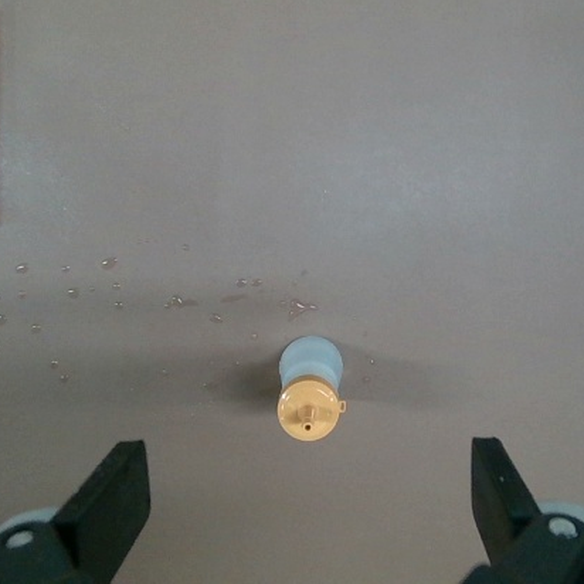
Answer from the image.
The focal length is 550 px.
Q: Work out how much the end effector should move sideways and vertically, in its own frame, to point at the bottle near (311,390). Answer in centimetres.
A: 1.7 cm to the left, then 9.5 cm down
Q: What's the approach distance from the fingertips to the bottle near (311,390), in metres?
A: 0.288 m
